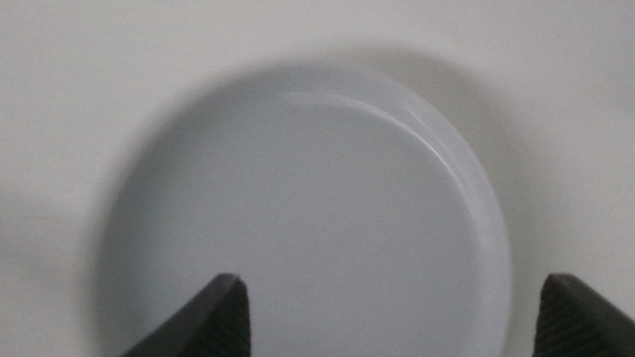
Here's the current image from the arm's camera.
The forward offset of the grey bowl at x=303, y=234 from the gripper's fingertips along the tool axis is 136 mm.
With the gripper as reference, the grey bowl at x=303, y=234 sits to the left.
